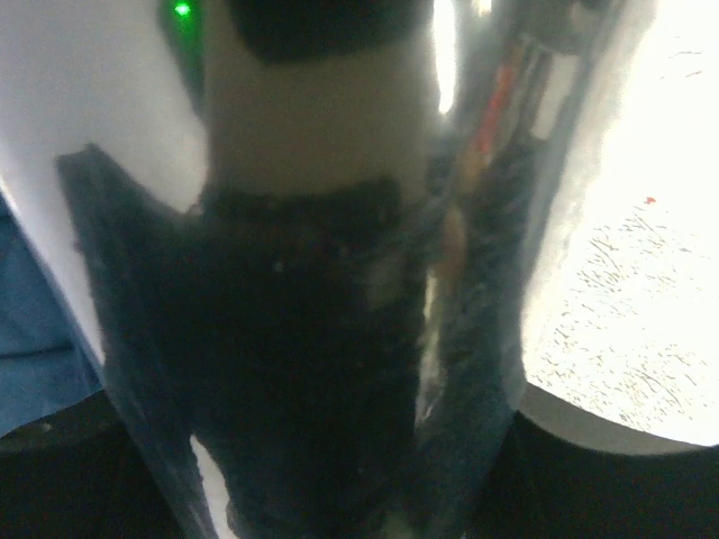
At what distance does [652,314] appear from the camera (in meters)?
0.154

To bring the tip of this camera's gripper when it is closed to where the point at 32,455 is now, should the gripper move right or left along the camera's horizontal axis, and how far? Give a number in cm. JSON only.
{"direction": "left", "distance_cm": 2.8}

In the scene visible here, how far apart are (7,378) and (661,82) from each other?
0.227 meters

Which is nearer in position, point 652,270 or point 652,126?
point 652,126

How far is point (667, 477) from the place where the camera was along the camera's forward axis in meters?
0.048

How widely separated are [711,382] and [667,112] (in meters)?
0.099

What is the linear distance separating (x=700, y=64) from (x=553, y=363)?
99 millimetres

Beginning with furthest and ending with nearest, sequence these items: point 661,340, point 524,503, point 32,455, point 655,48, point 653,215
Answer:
point 661,340 → point 653,215 → point 655,48 → point 524,503 → point 32,455

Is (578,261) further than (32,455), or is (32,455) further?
(578,261)

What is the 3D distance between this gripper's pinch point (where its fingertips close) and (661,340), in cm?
10.7

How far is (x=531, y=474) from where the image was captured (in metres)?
0.073

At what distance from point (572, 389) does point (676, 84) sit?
106 millimetres

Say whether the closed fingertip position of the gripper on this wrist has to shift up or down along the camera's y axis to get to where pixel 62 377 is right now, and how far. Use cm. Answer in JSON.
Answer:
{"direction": "down", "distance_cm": 1.9}

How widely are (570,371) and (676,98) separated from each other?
0.094 m

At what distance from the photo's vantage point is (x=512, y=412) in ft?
0.283

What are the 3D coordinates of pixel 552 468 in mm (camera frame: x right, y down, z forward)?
(26, 27, 66)

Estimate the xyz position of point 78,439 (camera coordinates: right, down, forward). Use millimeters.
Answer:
(-39, 23, 64)

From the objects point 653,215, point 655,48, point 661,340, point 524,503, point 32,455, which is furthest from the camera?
point 661,340

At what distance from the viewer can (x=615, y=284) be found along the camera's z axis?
15.0 cm

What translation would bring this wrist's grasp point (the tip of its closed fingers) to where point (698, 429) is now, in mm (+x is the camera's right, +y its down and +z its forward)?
(132, 38, 30)

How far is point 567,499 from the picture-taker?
0.062 meters

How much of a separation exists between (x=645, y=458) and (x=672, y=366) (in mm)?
141

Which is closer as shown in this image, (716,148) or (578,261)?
(716,148)

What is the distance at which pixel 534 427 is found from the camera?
7.7 centimetres

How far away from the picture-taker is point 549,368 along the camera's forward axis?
17.3cm

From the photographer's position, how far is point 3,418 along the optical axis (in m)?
0.183

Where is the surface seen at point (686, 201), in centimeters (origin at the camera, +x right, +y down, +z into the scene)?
(8.8, -1.8, 13.3)
